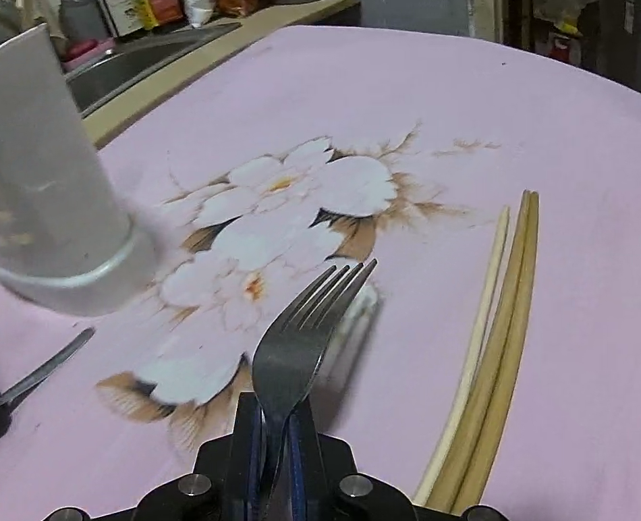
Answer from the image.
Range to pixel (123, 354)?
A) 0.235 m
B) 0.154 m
B) 0.154 m
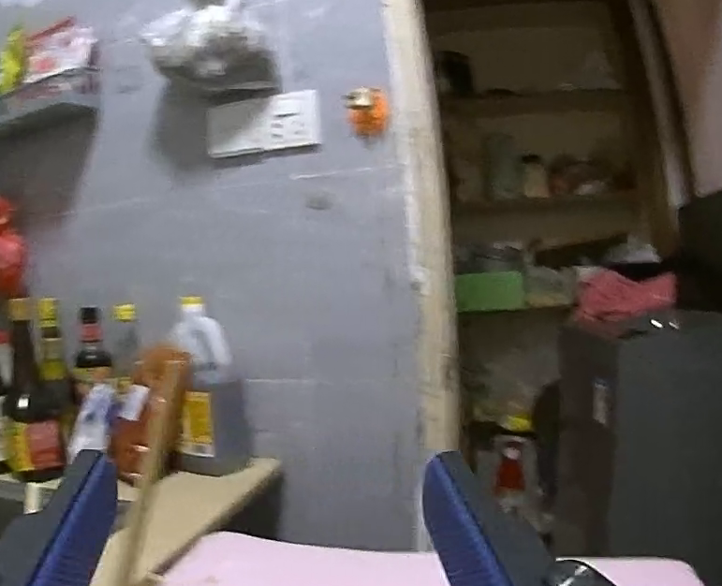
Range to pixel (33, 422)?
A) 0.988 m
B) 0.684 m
B) 0.684 m
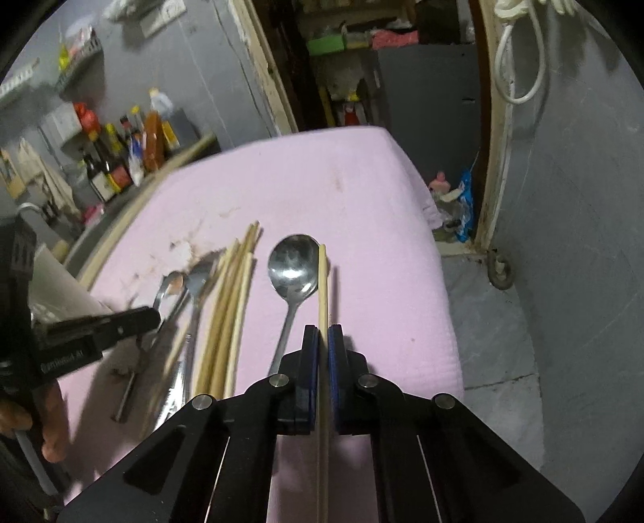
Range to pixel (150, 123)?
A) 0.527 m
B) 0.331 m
A) 0.527 m
